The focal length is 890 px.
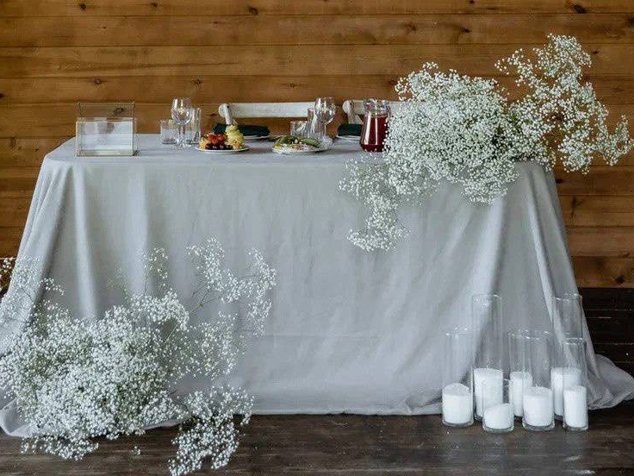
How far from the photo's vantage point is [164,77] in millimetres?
3865

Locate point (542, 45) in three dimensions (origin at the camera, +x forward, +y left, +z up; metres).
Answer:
(3.84, -0.97, 0.83)

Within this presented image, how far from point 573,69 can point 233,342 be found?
1.27 meters

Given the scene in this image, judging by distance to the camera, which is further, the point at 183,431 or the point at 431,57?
the point at 431,57

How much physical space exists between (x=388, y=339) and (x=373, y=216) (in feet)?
1.22

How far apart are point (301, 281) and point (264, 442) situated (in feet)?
1.57

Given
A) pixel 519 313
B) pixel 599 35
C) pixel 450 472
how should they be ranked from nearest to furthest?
pixel 450 472 → pixel 519 313 → pixel 599 35

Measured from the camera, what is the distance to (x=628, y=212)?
395cm

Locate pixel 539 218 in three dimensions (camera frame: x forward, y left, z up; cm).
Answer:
(254, -64, 6)

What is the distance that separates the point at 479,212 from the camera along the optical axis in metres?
2.56

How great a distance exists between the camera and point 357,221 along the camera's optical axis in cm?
254

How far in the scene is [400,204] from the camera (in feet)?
8.31

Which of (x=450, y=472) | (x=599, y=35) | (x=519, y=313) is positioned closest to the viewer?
(x=450, y=472)

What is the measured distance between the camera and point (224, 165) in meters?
2.51

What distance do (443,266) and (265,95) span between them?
5.24ft

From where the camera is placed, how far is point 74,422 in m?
2.28

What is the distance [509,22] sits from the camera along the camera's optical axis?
12.6 feet

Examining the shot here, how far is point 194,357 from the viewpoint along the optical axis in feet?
8.37

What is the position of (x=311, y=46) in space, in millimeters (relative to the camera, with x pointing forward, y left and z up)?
(3846, 24, 827)

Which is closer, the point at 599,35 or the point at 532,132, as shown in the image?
the point at 532,132

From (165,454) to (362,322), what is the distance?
678 mm

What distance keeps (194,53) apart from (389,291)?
1.75m
